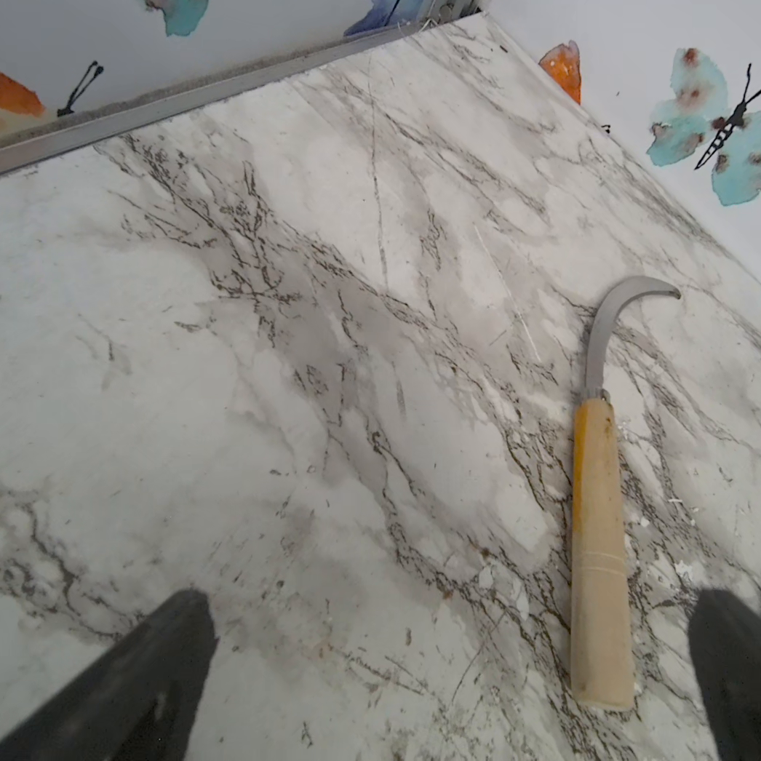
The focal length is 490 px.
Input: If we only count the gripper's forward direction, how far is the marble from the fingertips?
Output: 11.3 cm
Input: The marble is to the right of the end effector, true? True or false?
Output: false
